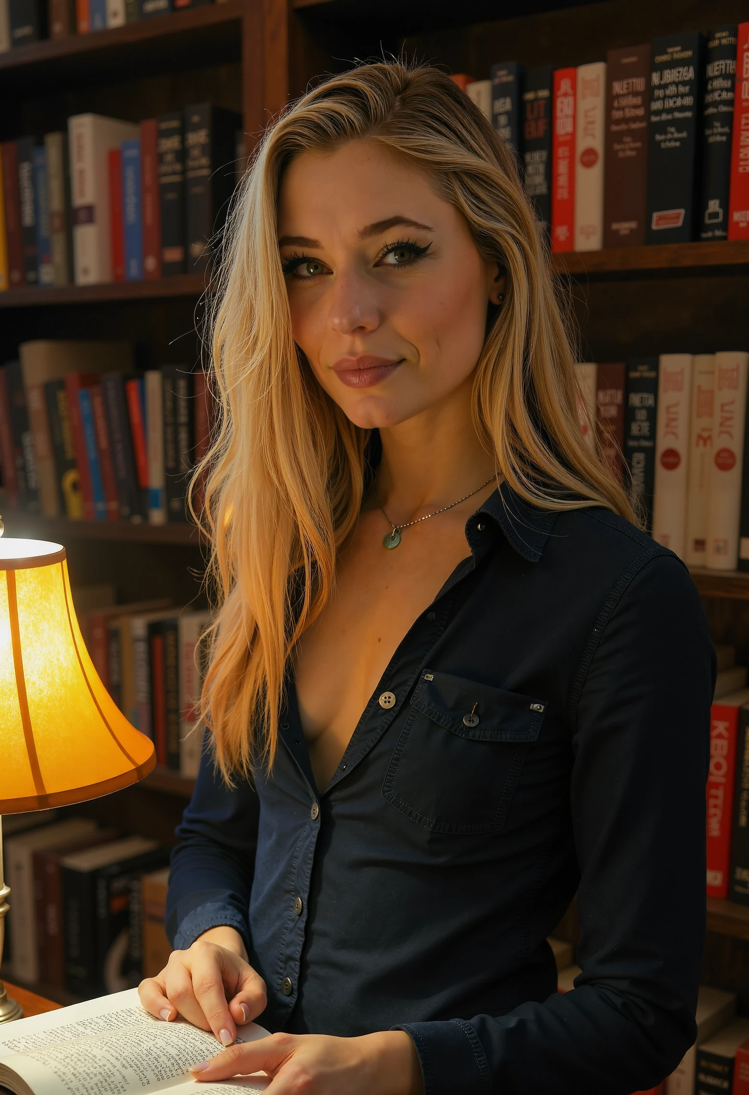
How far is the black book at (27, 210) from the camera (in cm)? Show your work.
Edge pixels: (26, 137), (30, 284)
Real span ~ 28.8 cm
Span in the image = sqrt((30 - 26)**2 + (284 - 137)**2) = 147 px
Focal length ~ 1040 px
Distance = focal length * real span / span in the image = 1040 * 28.8 / 147 = 203.8 cm
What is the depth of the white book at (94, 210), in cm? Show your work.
Edge pixels: (102, 115), (108, 282)
Real span ~ 31.1 cm
Span in the image = sqrt((108 - 102)**2 + (282 - 115)**2) = 167 px
Distance = focal length * real span / span in the image = 1040 * 31.1 / 167 = 193.7 cm
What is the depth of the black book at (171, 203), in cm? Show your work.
Edge pixels: (169, 114), (174, 274)
Real span ~ 28.4 cm
Span in the image = sqrt((174 - 169)**2 + (274 - 114)**2) = 160 px
Distance = focal length * real span / span in the image = 1040 * 28.4 / 160 = 184.6 cm
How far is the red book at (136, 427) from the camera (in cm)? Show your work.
Edge pixels: (136, 377), (140, 488)
Real span ~ 20.7 cm
Span in the image = sqrt((140 - 136)**2 + (488 - 377)**2) = 111 px
Distance = focal length * real span / span in the image = 1040 * 20.7 / 111 = 193.9 cm
